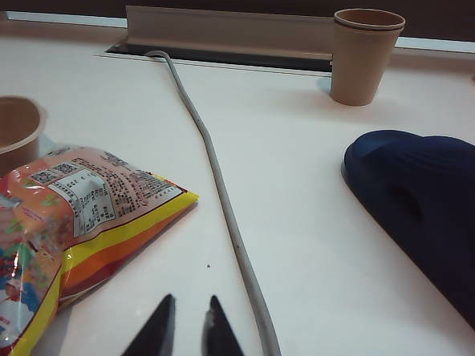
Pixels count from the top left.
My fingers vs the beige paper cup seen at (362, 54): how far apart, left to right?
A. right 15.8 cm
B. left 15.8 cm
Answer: A
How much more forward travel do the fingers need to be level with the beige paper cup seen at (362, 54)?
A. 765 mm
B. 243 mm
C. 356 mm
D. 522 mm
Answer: C
